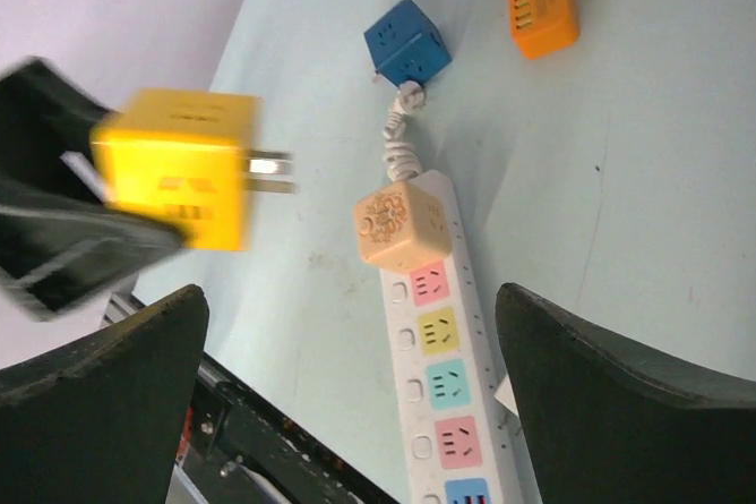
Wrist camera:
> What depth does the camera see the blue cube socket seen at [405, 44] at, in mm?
That's 466 millimeters.
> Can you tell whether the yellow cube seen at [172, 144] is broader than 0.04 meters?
yes
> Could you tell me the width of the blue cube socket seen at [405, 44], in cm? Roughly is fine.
Around 7 centimeters, I'd say.
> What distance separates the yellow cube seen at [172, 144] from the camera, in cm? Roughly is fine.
It's roughly 20 centimeters from the lens.
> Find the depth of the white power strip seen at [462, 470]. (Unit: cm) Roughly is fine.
About 35 centimeters from the camera.
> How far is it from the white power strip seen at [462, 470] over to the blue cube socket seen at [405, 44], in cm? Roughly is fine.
Roughly 37 centimeters in a straight line.
